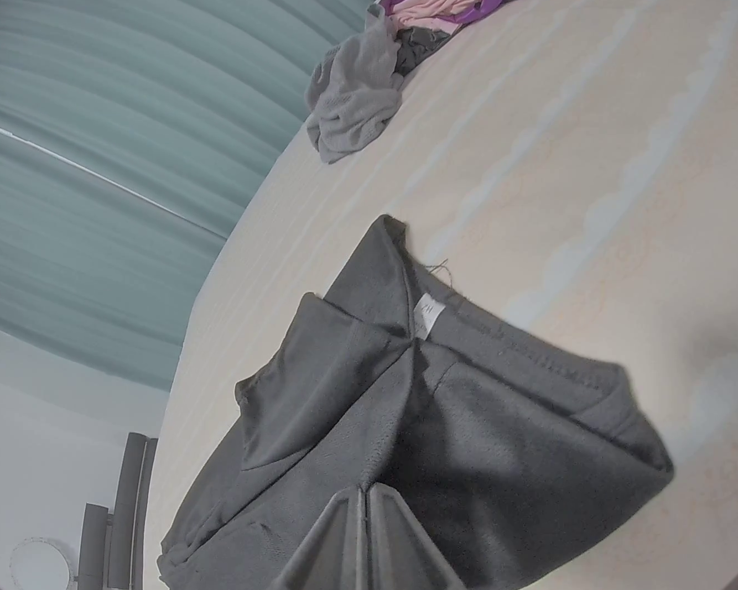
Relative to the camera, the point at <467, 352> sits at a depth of 0.125m.
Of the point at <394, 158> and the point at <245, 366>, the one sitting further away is the point at <245, 366>.
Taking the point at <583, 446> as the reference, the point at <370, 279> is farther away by 0.126m.
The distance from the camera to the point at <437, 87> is 0.284m.
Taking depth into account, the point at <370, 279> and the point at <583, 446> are 0.151m apart.
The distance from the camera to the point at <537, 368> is 0.097m.
